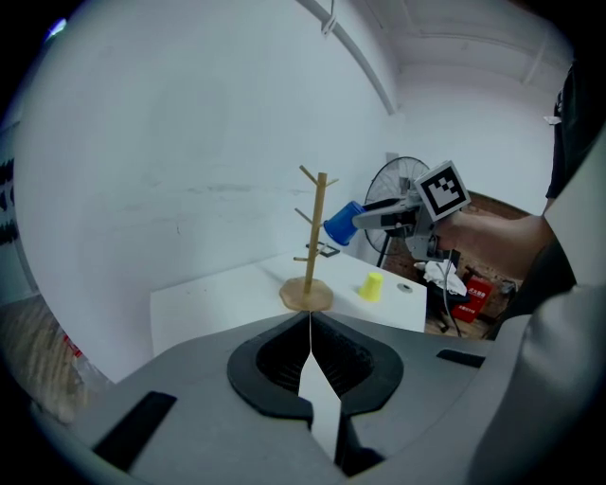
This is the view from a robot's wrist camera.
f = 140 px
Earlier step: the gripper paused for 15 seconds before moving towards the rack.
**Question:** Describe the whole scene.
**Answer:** A wooden rack with short pegs stands on a table against a plain wall, with a couple of cups nearby. A person's arm reaches in from the right, where another gripper holds one of the cups near the rack. A large fan and some clutter are in the background.

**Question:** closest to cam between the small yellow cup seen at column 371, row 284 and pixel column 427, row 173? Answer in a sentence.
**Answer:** The nearer to the camera, of the small yellow cup seen at column 371, row 284 and pixel column 427, row 173, is pixel column 427, row 173.

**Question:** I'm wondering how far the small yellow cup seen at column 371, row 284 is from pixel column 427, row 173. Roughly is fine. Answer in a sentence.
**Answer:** The distance from pixel column 427, row 173 to the small yellow cup seen at column 371, row 284 is 352 mm.

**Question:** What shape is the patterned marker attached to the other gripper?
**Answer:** Square

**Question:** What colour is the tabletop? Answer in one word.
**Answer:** White

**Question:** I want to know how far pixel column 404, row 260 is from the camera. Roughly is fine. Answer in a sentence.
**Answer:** From where the picture was taken, pixel column 404, row 260 is about 1732 mm away.

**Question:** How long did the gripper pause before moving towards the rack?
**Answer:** The gripper paused for 15 seconds.

